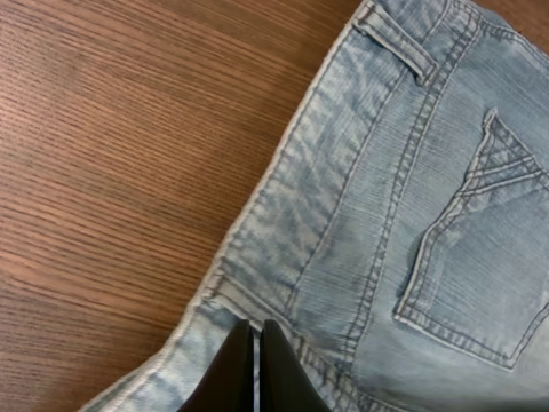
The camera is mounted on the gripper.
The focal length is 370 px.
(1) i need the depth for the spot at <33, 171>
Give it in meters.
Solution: The z-distance from the camera to the spot at <33, 171> is 0.148 meters.
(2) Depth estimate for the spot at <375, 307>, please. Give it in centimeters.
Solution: Looking through the camera, the spot at <375, 307> is about 20.6 centimeters away.
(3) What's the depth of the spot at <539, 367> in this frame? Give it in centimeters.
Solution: The spot at <539, 367> lies at roughly 25.8 centimeters from the camera.
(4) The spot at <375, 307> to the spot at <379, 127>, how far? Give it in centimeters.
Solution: The spot at <379, 127> lies at a distance from the spot at <375, 307> of about 9.8 centimeters.
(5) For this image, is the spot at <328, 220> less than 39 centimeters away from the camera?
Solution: yes
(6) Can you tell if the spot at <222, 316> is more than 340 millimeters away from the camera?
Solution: no
